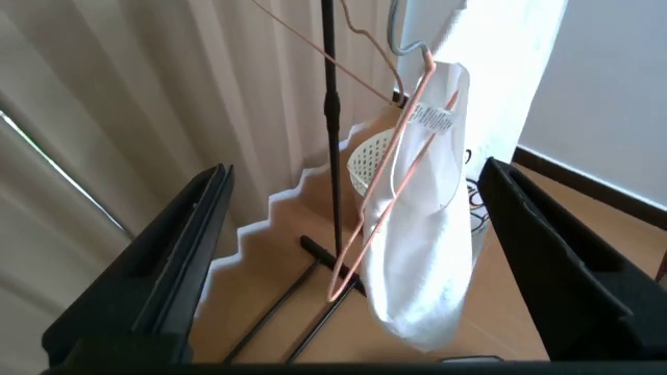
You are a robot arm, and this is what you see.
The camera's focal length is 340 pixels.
the spot at 116,169 camera distance: 77.2 cm
range the spot at 241,283 to the spot at 221,281: 8.0 cm
depth reading for the spot at 221,281: 130.1 cm
